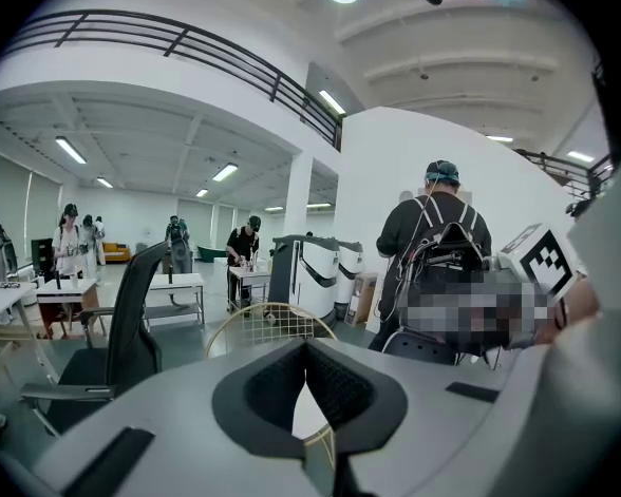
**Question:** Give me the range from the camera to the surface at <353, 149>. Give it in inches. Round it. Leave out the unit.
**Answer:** 104

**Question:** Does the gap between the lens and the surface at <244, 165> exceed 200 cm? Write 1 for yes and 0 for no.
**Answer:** 1

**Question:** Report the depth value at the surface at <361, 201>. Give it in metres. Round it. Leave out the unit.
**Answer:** 2.49

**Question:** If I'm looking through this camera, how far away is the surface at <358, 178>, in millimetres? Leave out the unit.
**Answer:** 2558

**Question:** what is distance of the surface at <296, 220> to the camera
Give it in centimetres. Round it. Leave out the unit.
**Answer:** 225

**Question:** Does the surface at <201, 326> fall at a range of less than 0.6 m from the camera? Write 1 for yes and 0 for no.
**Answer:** 0

